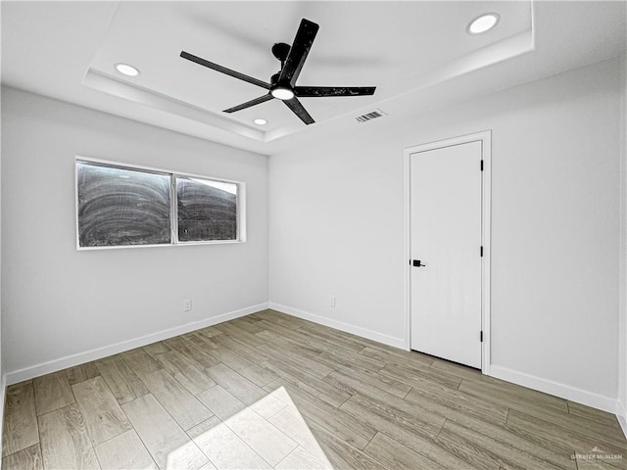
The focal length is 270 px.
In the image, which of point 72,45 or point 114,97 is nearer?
point 72,45

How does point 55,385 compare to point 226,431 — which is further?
point 55,385

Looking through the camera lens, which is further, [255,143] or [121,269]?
[255,143]

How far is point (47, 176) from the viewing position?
2492 millimetres

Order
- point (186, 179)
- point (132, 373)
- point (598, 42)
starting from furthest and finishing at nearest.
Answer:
point (186, 179), point (132, 373), point (598, 42)

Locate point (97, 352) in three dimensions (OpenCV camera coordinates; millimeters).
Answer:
(-2206, 1195, 2777)

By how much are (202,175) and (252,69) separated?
1.75 metres

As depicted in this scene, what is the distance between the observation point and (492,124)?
249cm

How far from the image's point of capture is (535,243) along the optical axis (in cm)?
228

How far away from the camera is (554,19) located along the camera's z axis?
158 cm

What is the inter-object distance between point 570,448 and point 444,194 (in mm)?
2068

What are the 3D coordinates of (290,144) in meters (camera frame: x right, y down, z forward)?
(-0.33, -1.31, 3.93)

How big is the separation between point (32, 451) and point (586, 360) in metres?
3.84

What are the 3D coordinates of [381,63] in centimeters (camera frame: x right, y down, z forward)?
(56, -142, 224)

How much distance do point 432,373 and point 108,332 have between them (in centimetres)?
331

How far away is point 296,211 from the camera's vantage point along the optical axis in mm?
4168

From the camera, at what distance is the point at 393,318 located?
10.4 feet

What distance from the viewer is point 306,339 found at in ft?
11.0

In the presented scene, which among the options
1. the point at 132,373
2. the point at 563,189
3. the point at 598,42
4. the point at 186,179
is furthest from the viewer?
the point at 186,179

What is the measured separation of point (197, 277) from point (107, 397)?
163 centimetres

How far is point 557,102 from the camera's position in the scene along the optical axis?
217 cm

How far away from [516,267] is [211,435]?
2729mm

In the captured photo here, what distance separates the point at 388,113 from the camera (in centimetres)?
286
